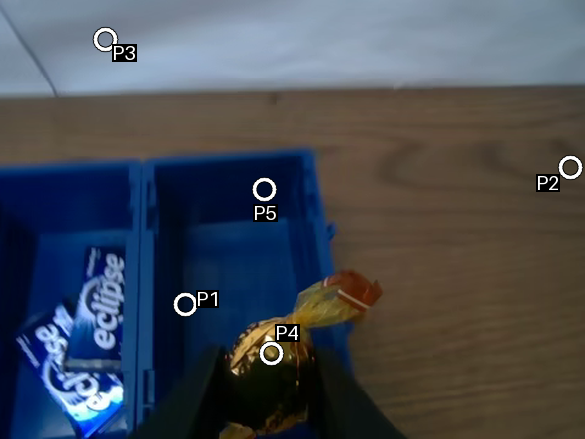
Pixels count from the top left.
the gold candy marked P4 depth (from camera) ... 8.4 cm
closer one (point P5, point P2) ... point P5
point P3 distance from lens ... 28.2 cm
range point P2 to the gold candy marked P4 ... 39.0 cm
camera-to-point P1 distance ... 27.0 cm
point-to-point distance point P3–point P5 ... 16.1 cm
